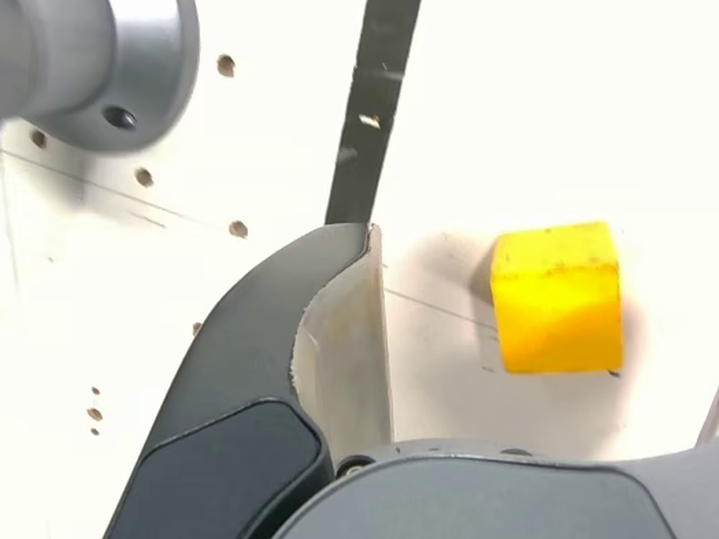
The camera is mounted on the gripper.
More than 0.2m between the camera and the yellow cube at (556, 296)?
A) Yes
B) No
B

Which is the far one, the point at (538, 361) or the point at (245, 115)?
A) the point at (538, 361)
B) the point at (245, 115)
B

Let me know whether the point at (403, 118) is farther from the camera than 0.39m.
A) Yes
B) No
B

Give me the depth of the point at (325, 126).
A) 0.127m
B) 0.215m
B

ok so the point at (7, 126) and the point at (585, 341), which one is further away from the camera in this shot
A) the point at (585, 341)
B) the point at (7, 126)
B

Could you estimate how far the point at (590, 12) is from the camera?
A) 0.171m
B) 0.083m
A

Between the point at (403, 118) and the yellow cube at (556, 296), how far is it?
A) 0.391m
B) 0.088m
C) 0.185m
B

